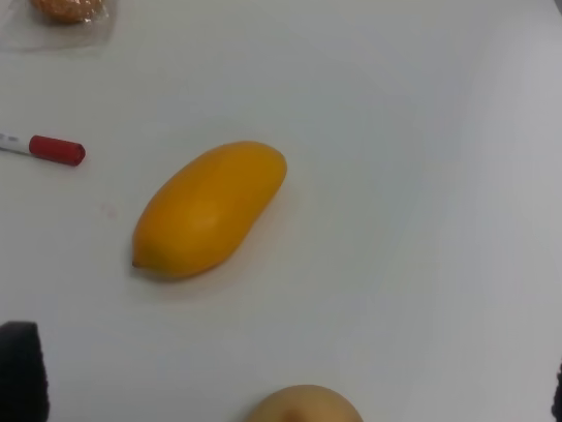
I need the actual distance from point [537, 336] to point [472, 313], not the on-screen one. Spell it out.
four centimetres
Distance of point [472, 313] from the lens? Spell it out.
forty centimetres
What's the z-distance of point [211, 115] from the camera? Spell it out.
fifty-two centimetres
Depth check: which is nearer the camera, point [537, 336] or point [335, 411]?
point [335, 411]
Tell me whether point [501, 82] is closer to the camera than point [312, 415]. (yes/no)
no
